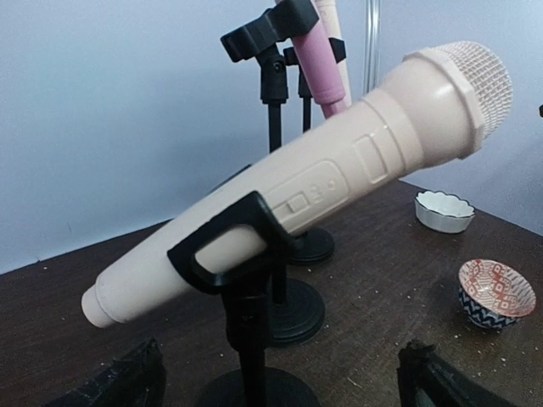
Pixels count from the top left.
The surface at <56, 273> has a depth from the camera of 37.6 cm.
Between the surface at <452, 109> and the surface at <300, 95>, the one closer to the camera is the surface at <452, 109>.
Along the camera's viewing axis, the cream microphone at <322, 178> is 9.6 cm out.
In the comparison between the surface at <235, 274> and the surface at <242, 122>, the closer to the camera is the surface at <235, 274>.
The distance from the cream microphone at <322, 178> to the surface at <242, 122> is 57.3 cm.
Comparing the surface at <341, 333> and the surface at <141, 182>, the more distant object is the surface at <141, 182>.
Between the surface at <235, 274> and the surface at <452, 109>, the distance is 10.1 cm.
